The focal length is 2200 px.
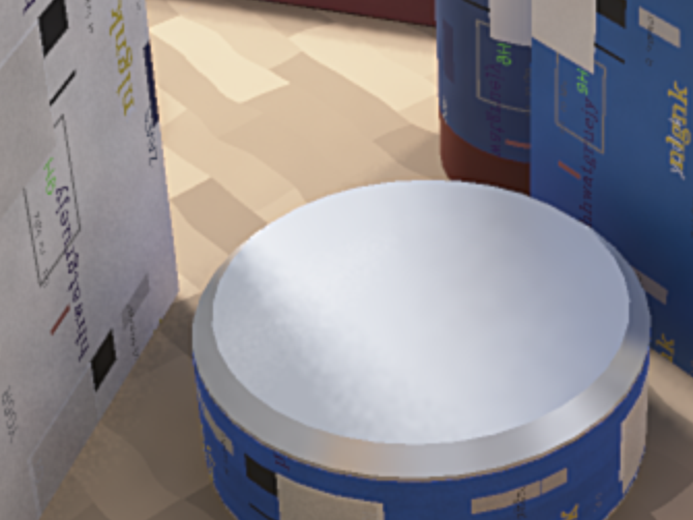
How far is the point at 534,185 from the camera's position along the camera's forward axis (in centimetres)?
45.6

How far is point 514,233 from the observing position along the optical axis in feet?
1.38

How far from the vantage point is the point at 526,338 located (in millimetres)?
397

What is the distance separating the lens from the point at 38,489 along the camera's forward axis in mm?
414

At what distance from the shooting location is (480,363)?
0.39m

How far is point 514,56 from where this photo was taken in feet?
1.51

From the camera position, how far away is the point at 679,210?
41.8 cm
